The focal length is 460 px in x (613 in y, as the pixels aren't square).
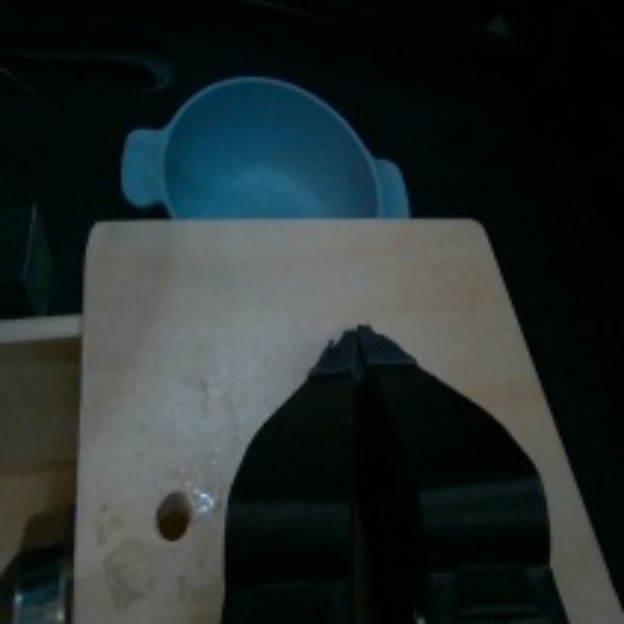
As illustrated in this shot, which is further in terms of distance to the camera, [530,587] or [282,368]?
[282,368]

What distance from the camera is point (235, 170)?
32.2 centimetres

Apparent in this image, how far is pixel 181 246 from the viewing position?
0.159m

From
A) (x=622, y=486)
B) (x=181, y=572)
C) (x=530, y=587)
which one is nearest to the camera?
(x=530, y=587)

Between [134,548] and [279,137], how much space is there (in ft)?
0.824

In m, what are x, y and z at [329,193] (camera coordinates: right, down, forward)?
(0.013, -0.063, 0.327)

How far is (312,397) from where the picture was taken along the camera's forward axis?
0.332 feet

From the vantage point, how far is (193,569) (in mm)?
121

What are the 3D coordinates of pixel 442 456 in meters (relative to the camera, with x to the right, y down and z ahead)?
(0.023, 0.019, 0.080)

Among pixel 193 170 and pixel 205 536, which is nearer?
pixel 205 536

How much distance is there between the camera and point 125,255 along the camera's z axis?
0.153 m

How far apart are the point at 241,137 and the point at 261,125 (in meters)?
0.016

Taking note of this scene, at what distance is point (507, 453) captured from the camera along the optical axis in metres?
0.078

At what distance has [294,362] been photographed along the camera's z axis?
5.96 inches

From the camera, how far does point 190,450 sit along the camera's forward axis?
13.3 cm

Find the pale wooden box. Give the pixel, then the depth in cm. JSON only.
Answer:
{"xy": [255, 371], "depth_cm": 14.7}

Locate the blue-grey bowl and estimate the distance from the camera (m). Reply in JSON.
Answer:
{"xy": [261, 158], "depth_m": 0.330}
